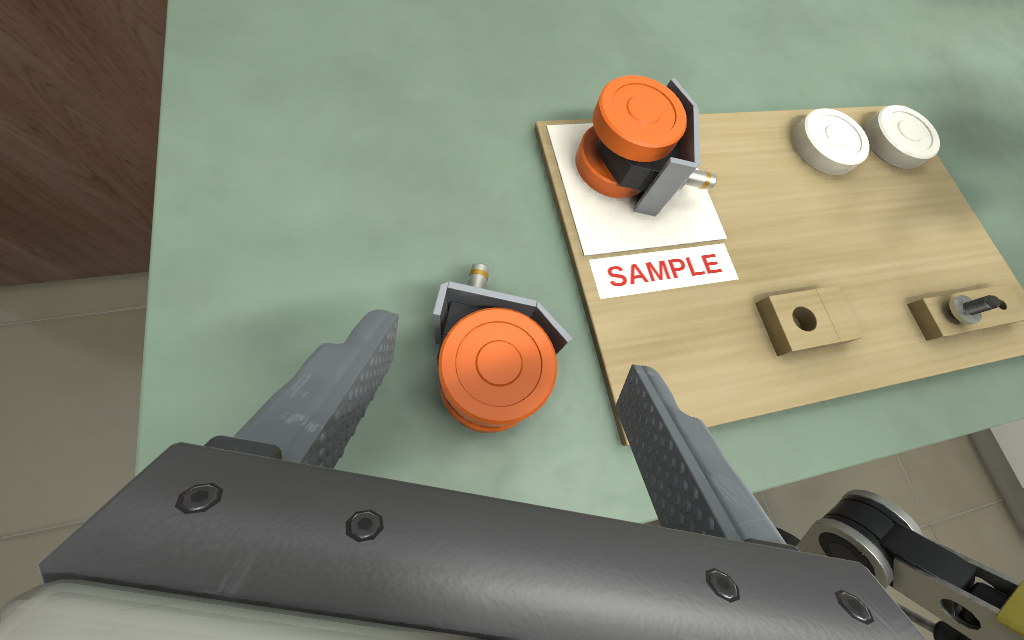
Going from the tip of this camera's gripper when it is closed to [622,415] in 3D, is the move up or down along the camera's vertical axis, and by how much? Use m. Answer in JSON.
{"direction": "down", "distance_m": 0.019}

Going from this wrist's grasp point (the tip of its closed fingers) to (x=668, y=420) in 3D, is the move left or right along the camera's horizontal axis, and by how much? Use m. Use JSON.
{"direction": "right", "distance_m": 0.046}

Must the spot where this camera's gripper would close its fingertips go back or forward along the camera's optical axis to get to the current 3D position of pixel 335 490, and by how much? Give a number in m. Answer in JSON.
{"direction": "back", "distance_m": 0.094}

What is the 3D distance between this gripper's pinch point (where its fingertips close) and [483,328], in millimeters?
63

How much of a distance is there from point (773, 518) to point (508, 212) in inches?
45.28

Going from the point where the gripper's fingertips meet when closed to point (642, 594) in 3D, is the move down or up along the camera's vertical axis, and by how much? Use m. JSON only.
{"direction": "down", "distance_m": 0.021}

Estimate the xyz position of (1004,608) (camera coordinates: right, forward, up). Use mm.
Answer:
(548, 459, -321)

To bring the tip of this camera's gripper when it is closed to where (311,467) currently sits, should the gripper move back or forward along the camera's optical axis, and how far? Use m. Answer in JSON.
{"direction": "back", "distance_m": 0.092}

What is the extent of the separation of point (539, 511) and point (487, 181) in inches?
11.03

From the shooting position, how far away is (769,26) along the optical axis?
1.403 ft

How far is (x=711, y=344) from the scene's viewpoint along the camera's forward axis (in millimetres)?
281

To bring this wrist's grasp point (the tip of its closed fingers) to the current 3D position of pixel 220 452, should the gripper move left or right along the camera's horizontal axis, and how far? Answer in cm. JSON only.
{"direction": "left", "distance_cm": 4.2}

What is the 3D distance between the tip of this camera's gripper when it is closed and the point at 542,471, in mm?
120

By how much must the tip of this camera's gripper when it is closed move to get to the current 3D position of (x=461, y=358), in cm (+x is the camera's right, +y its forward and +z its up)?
(-2.5, 5.3, -0.4)

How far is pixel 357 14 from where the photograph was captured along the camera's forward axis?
0.345m

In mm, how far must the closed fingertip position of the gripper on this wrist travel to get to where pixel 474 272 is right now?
106

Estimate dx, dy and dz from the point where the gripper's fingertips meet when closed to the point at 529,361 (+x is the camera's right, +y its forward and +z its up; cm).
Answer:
(0.9, 5.8, -0.6)

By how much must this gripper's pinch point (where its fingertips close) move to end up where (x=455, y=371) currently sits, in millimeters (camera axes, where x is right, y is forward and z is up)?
(-28, 49, -10)

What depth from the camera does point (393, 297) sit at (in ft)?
0.875

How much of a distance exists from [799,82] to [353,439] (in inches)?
19.99
